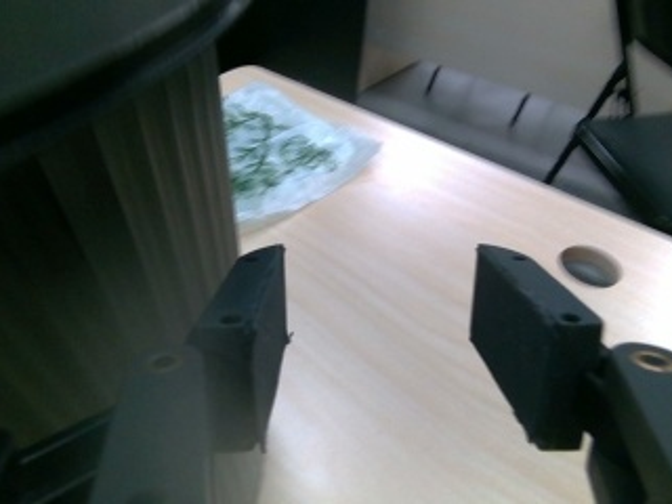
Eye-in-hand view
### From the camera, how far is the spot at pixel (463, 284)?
Measured from the camera, the spot at pixel (463, 284) is 0.374m away.

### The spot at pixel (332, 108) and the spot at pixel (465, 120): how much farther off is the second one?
Measured from the camera, the spot at pixel (465, 120) sits behind the spot at pixel (332, 108) by 1.278m.

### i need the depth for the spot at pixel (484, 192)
From the lens, the spot at pixel (484, 192) is about 0.464m away.

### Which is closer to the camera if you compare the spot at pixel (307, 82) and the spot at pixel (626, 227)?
For the spot at pixel (307, 82) versus the spot at pixel (626, 227), closer to the camera is the spot at pixel (626, 227).

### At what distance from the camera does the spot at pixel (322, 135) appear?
In this image, the depth of the spot at pixel (322, 135) is roughly 0.539m.

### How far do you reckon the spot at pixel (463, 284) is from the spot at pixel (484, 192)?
Straight-line distance, the spot at pixel (463, 284) to the spot at pixel (484, 192): 0.134m.

